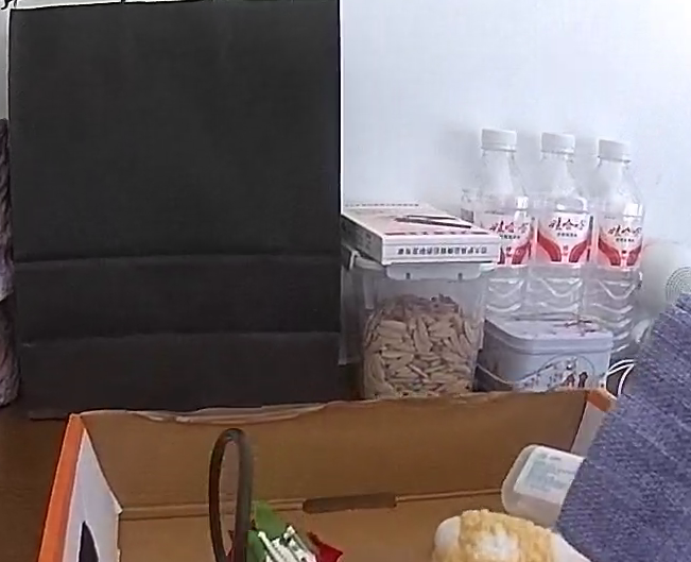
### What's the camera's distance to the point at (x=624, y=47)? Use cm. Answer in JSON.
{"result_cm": 76.3}

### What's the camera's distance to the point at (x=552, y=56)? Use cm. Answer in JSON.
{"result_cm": 75.0}

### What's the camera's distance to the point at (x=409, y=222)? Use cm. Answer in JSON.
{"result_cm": 64.1}

